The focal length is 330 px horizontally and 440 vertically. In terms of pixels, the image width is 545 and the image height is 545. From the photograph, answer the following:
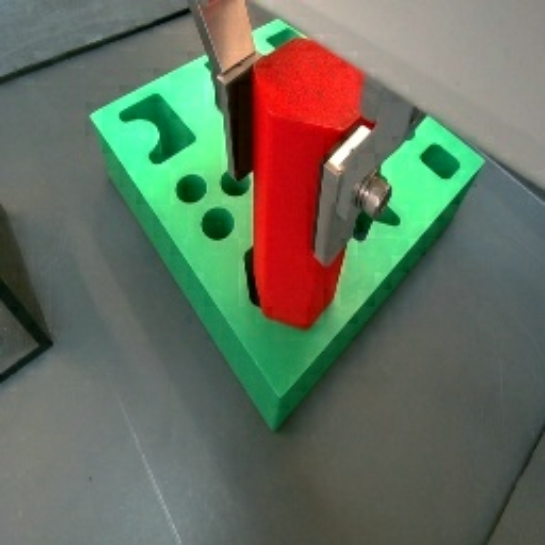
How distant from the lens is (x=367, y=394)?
226 millimetres

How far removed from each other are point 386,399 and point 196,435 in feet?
0.418

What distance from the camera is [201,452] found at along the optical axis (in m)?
0.204

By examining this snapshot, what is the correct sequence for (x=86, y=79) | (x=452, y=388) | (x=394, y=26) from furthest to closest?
(x=86, y=79) > (x=452, y=388) > (x=394, y=26)

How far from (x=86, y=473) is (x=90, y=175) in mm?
198

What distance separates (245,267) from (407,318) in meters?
0.131

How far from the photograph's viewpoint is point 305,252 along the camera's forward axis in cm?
15.2

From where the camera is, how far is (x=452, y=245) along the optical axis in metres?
0.290

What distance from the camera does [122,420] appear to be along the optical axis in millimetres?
210

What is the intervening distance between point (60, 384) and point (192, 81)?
0.685 feet

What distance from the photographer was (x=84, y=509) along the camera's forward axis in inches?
7.36

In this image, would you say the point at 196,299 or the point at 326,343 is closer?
the point at 326,343

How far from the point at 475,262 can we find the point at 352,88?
0.717ft

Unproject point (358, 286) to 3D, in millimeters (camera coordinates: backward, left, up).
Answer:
(-206, -57, -7)

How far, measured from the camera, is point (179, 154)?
250 millimetres

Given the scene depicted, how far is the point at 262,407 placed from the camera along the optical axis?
8.09 inches

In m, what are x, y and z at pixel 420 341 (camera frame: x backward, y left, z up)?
(-0.247, -0.115, -0.039)

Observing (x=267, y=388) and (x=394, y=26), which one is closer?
(x=394, y=26)

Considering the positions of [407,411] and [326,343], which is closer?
[326,343]

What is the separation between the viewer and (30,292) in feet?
0.770

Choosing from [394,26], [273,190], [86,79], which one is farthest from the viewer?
[86,79]

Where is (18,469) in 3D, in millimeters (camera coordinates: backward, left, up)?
(-194, 147, -87)

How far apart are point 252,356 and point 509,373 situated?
0.195m
